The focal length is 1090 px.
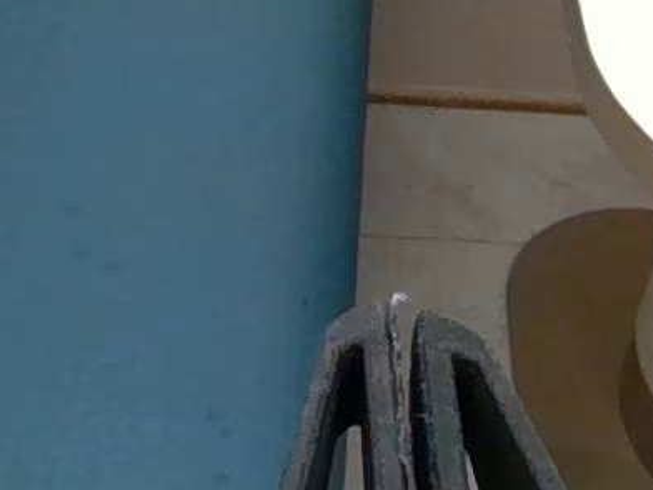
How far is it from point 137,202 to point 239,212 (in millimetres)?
78

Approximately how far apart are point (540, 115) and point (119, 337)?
1048 mm

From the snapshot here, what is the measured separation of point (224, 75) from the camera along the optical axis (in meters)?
0.951

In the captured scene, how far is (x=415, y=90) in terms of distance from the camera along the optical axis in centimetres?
168.3

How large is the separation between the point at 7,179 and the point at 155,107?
142 mm

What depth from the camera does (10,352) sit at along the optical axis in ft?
2.318

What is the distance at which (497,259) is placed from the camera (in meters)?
1.392

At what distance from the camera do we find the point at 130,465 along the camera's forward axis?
63.8 centimetres

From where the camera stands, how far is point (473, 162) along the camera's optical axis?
1.547m

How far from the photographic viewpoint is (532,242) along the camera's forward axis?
1.419 meters

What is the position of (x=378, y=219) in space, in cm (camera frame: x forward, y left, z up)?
(145.0, -6.7, 3.1)

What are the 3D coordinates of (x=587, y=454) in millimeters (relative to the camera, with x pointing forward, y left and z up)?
(1162, -281, -227)

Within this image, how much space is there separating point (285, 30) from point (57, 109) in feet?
0.732

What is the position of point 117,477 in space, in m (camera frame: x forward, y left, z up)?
(0.632, 0.125, -0.139)

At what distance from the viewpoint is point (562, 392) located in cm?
122.5

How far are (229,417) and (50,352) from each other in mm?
133

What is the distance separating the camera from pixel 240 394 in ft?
2.233

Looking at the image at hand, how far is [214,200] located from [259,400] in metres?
0.202
